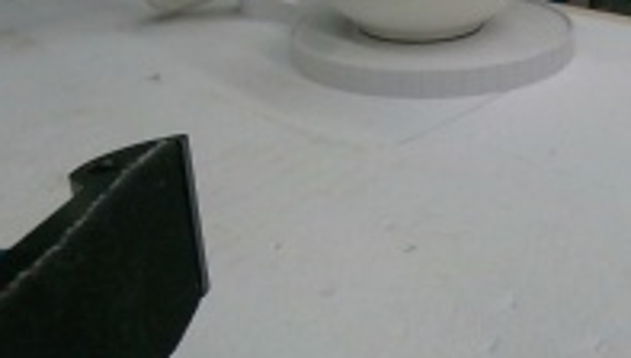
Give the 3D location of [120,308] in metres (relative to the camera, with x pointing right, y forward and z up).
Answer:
(-0.020, 0.080, -0.013)

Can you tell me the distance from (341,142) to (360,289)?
4.12 inches

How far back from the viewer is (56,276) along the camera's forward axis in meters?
0.069

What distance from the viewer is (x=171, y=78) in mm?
399

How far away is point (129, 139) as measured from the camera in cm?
33.0

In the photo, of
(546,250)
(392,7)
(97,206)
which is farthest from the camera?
(392,7)

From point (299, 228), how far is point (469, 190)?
65mm

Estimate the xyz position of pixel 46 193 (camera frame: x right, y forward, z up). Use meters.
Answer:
(-0.101, 0.294, -0.005)

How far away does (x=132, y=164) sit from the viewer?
0.086 m

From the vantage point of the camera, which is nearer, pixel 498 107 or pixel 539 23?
pixel 498 107

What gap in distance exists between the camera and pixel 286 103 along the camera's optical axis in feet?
1.156

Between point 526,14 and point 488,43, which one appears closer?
point 488,43

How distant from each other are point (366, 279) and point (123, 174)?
14.4cm

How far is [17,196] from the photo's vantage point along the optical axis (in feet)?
0.961

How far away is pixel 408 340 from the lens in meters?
0.193

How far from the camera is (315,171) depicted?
0.940ft

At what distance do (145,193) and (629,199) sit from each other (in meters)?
0.204

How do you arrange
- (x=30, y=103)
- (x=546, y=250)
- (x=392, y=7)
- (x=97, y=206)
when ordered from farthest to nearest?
1. (x=30, y=103)
2. (x=392, y=7)
3. (x=546, y=250)
4. (x=97, y=206)

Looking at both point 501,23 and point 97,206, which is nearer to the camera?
point 97,206

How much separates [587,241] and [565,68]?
0.169 metres

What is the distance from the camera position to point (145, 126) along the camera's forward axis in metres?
0.341

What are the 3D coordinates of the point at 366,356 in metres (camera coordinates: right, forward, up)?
(0.014, 0.190, -0.047)

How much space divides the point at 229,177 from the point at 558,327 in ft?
0.486
